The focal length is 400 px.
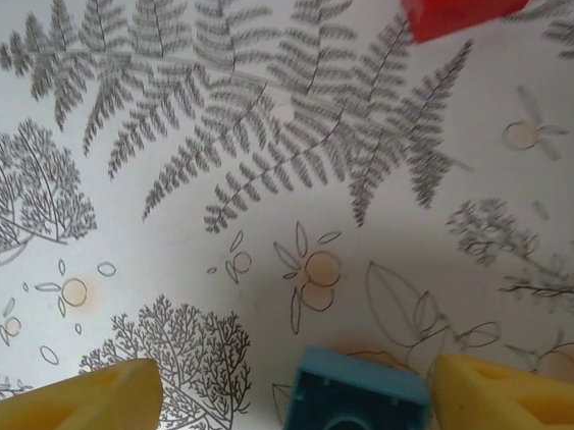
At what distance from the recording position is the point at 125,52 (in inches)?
5.24

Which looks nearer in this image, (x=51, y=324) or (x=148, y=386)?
(x=148, y=386)

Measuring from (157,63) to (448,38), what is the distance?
0.09 meters

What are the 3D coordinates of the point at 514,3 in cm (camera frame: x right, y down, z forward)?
(6.2, -5.8, 10.8)

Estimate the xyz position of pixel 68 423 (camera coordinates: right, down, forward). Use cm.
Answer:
(-3.7, 3.5, 6.6)

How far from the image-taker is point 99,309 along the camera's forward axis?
12.8 centimetres

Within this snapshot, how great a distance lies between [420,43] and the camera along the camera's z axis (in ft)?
0.38

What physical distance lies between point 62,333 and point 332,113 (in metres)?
0.11

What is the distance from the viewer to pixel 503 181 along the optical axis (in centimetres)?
11.0

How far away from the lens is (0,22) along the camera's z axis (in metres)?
0.14

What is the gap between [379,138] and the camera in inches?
4.59

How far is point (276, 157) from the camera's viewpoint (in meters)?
0.12

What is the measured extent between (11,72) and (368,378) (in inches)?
6.04

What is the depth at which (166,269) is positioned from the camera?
125 millimetres

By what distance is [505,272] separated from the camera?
108mm

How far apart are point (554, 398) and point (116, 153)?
132 millimetres

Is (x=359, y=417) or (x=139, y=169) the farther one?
(x=139, y=169)

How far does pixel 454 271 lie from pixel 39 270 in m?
0.13

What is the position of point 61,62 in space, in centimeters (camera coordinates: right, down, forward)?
(-7.7, -5.2, 13.7)

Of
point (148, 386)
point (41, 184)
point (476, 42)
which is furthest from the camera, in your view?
point (41, 184)

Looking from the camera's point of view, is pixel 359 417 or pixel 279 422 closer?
pixel 359 417

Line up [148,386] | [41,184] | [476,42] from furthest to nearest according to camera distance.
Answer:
1. [41,184]
2. [476,42]
3. [148,386]

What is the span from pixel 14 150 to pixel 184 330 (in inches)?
3.40
